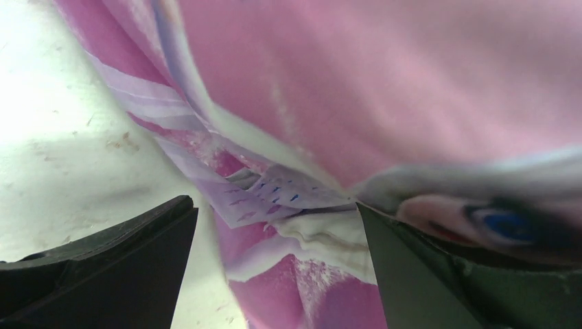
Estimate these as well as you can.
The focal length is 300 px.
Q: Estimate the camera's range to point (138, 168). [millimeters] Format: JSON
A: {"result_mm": 218}
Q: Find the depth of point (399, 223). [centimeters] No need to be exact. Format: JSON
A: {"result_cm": 10}
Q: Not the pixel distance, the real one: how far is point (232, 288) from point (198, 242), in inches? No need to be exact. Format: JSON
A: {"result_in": 2}
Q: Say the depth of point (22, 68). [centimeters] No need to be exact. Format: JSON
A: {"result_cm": 18}
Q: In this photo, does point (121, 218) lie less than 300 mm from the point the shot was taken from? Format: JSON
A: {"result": true}
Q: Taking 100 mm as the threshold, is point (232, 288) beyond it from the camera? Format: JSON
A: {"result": true}
